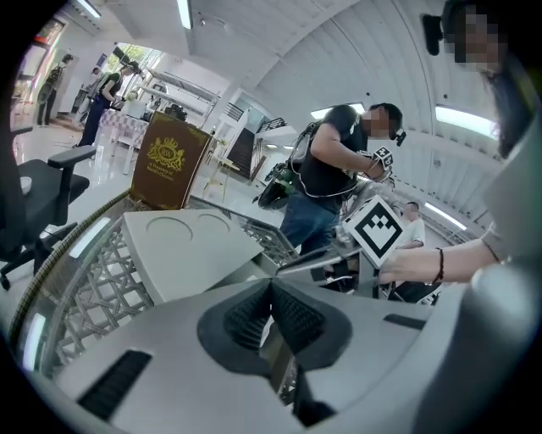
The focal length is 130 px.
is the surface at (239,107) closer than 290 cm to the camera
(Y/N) N.
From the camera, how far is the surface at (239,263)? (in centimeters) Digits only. 22.4
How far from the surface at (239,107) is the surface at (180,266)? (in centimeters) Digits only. 846.6
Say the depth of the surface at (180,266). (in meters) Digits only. 0.148
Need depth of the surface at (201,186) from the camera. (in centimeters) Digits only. 248.4
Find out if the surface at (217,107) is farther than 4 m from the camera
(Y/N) N.
